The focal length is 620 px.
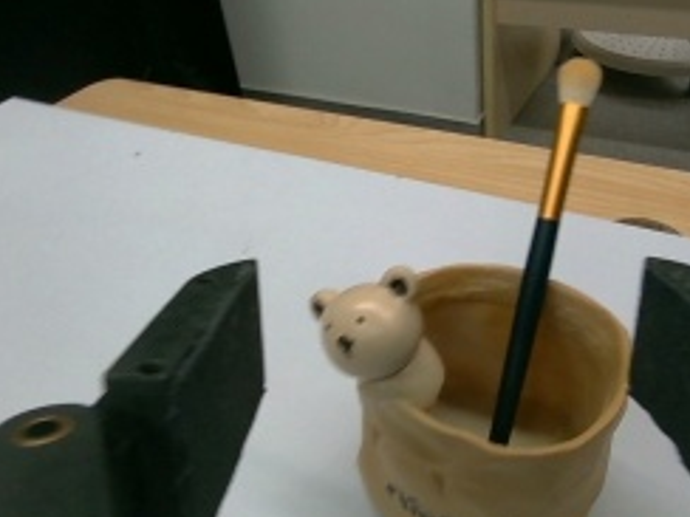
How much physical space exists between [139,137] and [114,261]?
0.157 metres

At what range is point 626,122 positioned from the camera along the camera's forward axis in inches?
60.58

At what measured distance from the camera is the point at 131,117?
1.849ft

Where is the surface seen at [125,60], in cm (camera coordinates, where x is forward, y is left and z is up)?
(158.3, 54.3, 49.5)

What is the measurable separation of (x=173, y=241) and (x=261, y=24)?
1451 millimetres

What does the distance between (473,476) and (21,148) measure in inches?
18.55

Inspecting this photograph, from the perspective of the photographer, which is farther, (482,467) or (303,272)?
(303,272)

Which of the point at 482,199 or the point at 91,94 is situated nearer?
the point at 482,199

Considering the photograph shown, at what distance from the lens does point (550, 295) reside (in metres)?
0.188

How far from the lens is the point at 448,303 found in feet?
0.668

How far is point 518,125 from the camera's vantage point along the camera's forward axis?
163.0 cm

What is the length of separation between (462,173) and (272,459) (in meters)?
0.243

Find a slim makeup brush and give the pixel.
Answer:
[538,264]

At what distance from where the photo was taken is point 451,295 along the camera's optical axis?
0.201 metres

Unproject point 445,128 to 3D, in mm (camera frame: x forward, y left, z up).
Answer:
(1568, -260, 334)

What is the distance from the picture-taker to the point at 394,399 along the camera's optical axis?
0.530 feet

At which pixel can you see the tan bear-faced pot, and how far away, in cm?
[518, 498], 15.7 cm

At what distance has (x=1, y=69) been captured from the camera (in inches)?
54.17

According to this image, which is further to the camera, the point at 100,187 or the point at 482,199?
the point at 100,187
